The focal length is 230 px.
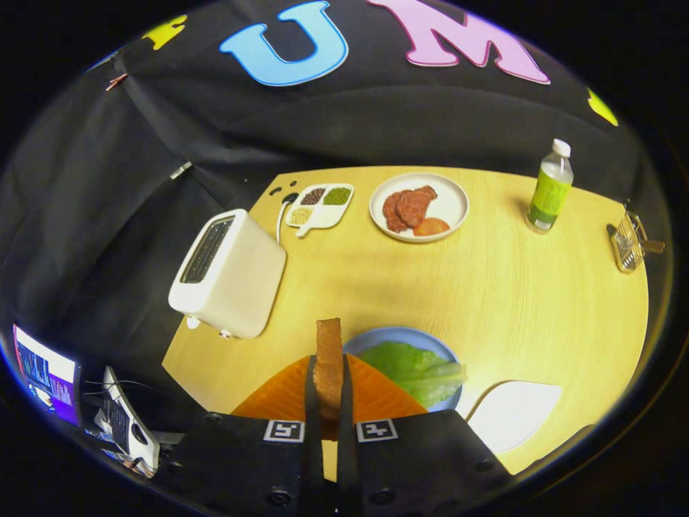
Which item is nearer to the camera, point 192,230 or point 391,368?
point 391,368

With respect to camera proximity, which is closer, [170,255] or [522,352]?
[522,352]

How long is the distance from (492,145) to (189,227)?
1131mm

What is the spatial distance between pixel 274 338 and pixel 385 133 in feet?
1.995

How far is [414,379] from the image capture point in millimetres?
248

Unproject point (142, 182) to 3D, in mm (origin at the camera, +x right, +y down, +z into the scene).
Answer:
(-793, -366, 626)

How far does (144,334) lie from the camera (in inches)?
25.97

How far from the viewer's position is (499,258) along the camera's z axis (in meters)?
0.341

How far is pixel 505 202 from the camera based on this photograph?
0.401 m

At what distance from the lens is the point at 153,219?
0.706 m

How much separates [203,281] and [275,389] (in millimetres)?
266

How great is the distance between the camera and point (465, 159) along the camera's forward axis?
0.514 m

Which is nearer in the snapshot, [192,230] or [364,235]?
[364,235]

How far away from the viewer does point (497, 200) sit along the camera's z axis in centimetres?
41.2

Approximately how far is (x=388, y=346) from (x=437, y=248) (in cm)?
21.3

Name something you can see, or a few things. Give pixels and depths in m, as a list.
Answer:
- white slot toaster [228,273]: 0.325 m
- pale green leafy greens [418,369]: 0.257 m
- round blue plate [400,335]: 0.297 m

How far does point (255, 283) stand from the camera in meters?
0.379

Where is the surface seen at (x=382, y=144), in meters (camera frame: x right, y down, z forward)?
(0.107, -0.358, 0.572)
